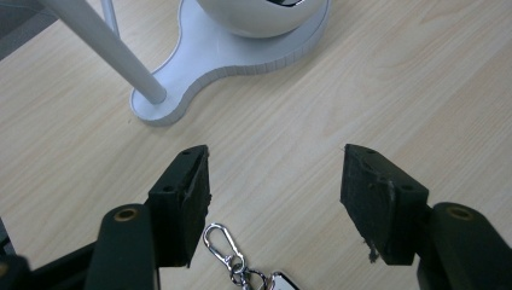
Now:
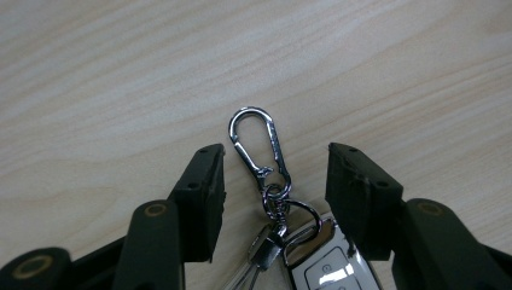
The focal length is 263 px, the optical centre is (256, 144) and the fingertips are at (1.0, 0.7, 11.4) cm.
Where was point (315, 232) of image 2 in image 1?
[265, 281]
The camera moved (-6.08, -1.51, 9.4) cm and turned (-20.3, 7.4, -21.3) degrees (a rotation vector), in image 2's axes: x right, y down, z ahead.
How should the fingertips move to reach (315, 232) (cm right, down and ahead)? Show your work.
Match in image 1: (265, 281)
Lens distortion: small
Corrected for the turn = (265, 281) rotated by (20.3, -7.4, 21.3) degrees = (203, 169)
Shift in x = 203 - 315 = -112 px
Pixels from centre = 203 - 256 = -53 px
Depth = (focal length × move right - pixels from centre × move ahead) / shift = (263 × (-6.08) - (-53) × 9.4) / (-112) = (-1599.04 - (-498.2)) / (-112) = -1100.84 / (-112) = 9.8 cm
Right of the camera = (x - centre x) × depth / focal length = (315 - 256) × 9.8 / 263 = 2.2 cm
Down from the camera = (y - centre y) × depth / focal length = (232 - 144) × 9.8 / 263 = 3.3 cm
From the fingertips = (right, down, depth) - fingertips = (2.2, 3.3, 9.8) - (1.0, 0.7, 11.4) = (1.2, 2.6, -1.6) cm
Would the fingertips close on that exact spot? no
